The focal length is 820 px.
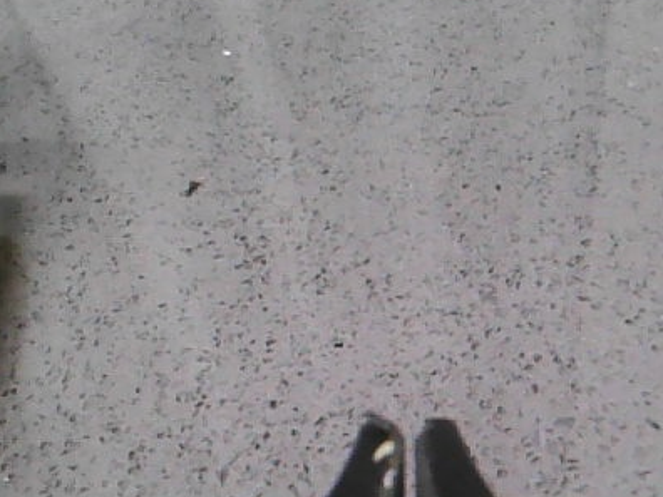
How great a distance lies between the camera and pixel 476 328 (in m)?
0.24

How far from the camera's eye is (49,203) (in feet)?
1.02

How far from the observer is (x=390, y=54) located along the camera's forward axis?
1.181ft

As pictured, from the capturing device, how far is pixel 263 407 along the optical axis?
0.750ft

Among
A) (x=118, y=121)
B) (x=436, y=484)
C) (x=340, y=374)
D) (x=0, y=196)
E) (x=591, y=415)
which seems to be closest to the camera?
(x=436, y=484)

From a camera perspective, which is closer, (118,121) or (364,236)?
(364,236)

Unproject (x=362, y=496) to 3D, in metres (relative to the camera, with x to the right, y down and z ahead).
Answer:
(0.003, 0.027, 0.090)

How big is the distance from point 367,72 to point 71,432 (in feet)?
0.63

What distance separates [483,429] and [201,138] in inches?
6.84

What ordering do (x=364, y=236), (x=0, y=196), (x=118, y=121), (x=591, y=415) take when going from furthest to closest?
(x=118, y=121)
(x=0, y=196)
(x=364, y=236)
(x=591, y=415)

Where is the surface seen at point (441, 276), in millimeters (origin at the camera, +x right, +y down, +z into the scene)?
(35, 9, 256)

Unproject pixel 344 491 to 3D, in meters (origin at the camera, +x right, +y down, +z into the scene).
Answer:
(0.001, 0.027, 0.092)

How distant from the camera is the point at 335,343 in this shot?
24.2cm

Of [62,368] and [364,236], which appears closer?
[62,368]

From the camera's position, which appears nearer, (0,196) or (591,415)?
(591,415)

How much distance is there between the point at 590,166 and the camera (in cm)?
28.7

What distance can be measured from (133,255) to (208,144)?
0.06 m

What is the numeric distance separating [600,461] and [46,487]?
0.466 feet

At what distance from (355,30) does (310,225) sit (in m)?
0.13

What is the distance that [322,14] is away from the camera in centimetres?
39.5

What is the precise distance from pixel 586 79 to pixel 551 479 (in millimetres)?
186

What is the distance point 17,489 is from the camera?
22.1cm

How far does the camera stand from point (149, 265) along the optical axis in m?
0.28
